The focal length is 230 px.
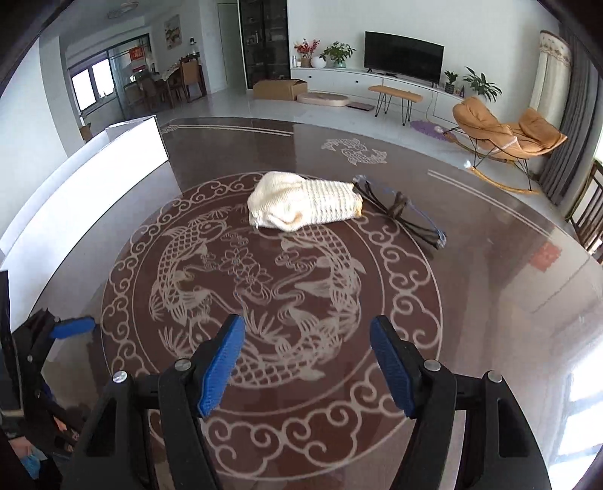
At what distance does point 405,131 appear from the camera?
1.687m

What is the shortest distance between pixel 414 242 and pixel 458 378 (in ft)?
0.546

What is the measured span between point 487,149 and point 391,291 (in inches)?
64.00

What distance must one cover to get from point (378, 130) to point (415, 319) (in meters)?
1.936

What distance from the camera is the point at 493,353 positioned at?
0.136 m

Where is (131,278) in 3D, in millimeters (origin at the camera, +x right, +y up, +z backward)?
(-183, -21, -195)

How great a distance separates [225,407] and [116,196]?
387mm

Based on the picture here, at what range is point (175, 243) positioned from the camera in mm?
223

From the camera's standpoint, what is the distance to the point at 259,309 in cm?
17.5

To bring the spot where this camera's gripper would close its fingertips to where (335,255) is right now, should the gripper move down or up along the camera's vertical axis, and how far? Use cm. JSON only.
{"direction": "up", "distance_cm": 3.9}

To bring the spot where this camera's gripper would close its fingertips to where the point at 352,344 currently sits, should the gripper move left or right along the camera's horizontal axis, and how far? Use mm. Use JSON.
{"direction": "right", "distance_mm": 33}

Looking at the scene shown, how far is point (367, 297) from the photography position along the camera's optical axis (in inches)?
7.02

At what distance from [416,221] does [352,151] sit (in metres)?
0.172

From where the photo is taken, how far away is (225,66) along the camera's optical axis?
3.206m

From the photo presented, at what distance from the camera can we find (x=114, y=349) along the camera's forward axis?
0.479 ft

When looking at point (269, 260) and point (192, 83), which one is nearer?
point (269, 260)

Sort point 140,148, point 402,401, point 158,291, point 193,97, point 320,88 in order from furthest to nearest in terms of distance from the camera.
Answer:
point 193,97
point 320,88
point 140,148
point 158,291
point 402,401

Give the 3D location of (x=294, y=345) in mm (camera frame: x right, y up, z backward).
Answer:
(-7, -61, -157)

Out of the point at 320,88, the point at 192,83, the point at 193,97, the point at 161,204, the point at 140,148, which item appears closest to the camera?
the point at 161,204

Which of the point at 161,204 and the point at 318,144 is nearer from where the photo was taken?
the point at 161,204

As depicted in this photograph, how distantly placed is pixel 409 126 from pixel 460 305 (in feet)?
7.269

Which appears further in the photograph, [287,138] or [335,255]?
[287,138]

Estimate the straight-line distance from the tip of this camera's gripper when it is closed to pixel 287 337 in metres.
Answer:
0.040

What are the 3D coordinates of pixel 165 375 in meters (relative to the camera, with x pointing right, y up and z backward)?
(-0.050, -0.042, -0.065)

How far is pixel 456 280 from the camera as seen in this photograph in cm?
18.3

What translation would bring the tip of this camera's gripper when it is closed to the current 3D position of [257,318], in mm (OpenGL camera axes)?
(-37, -9, -41)

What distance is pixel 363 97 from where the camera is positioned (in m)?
2.133
